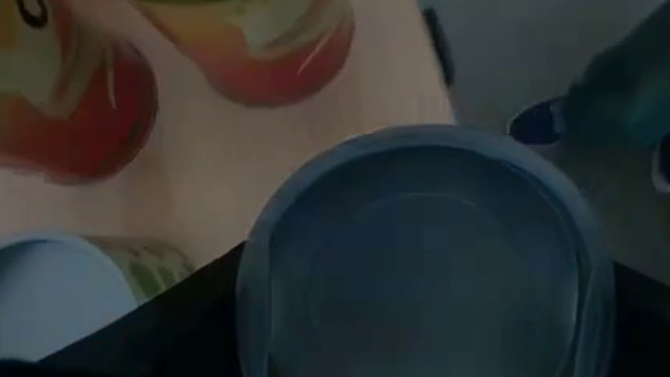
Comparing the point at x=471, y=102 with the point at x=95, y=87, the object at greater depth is the point at x=471, y=102.
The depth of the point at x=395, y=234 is 0.092 meters.
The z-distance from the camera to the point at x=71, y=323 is 0.161 meters.
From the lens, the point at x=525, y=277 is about 0.089 meters away.
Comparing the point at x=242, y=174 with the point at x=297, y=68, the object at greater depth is the point at x=242, y=174.
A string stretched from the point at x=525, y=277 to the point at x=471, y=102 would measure 1.079 meters.
